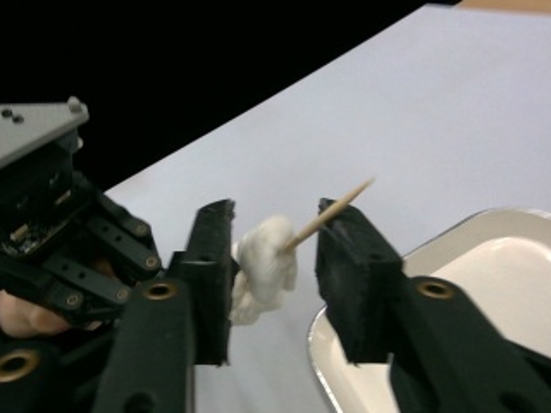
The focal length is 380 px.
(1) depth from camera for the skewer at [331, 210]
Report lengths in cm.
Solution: 9.4 centimetres.
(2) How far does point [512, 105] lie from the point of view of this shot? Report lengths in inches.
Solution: 12.3 inches.
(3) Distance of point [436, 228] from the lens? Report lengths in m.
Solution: 0.254 metres.
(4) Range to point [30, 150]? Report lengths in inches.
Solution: 6.0 inches.
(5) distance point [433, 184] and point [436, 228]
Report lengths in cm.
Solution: 4.3 centimetres.
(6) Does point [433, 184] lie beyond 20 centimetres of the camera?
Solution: Yes.
